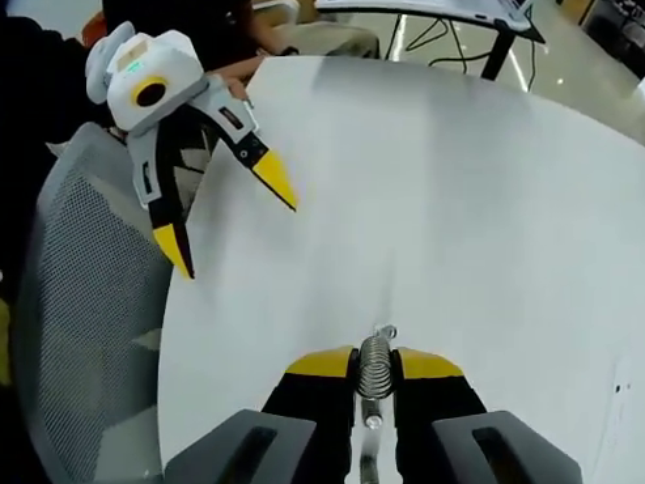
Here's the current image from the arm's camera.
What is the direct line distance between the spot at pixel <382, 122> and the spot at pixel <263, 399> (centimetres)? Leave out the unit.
34.7
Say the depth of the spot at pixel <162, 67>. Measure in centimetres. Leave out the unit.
13.0
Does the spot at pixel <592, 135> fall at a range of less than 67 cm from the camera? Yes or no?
yes
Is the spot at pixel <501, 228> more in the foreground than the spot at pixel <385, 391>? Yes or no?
no
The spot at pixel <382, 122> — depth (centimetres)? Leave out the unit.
32.5
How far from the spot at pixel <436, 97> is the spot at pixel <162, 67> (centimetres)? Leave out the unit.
35.1
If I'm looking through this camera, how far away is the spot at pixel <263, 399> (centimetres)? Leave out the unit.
23.6
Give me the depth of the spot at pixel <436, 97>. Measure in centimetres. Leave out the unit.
33.5
